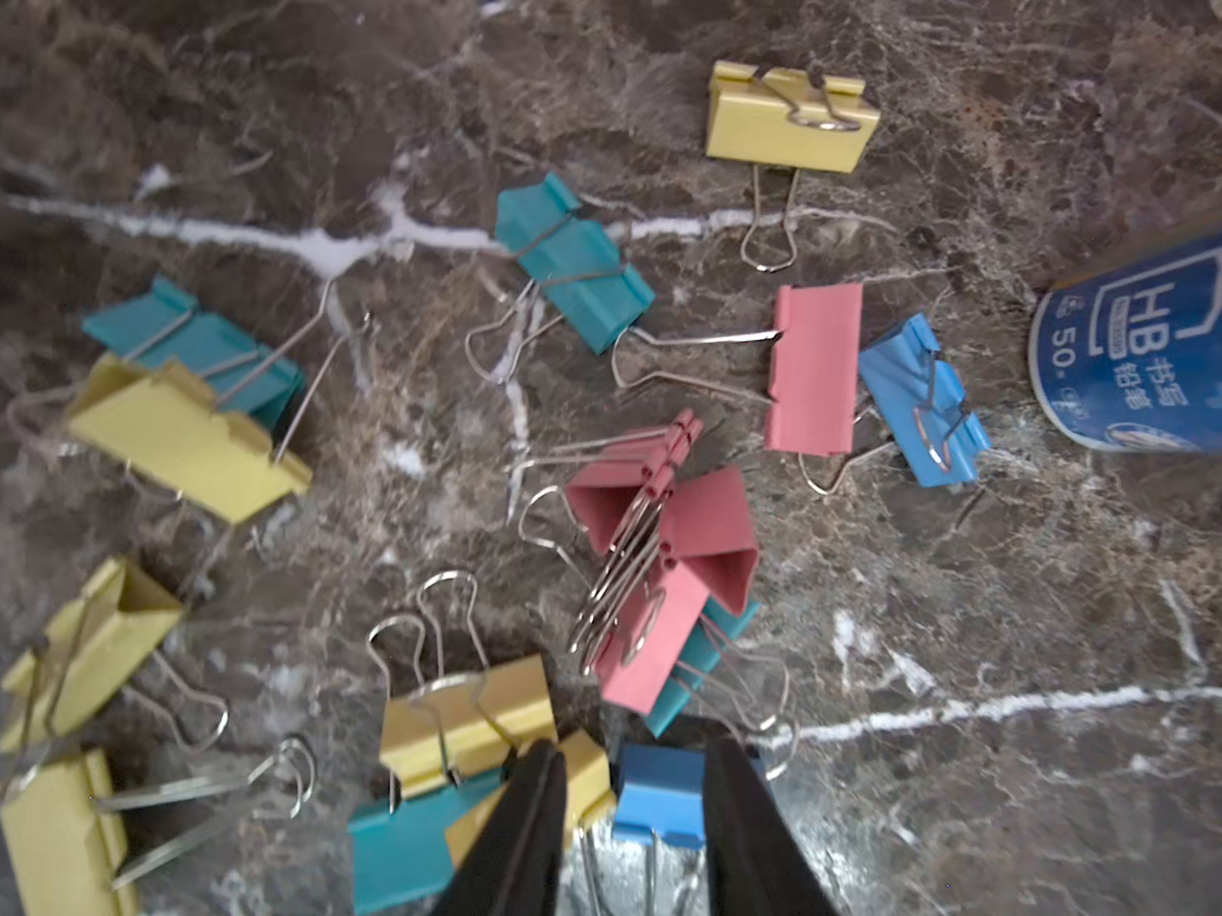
The pink clip at <811, 415> width? Give it in cm. Answer in a sentence.
Answer: To grasp the pink clip at <811, 415>, the gripper must open about 2.6cm.
I'm curious how long the pink clip at <811, 415> is. Give it in cm. Answer in a sentence.
Answer: End to end, the pink clip at <811, 415> spans about 5.1cm.
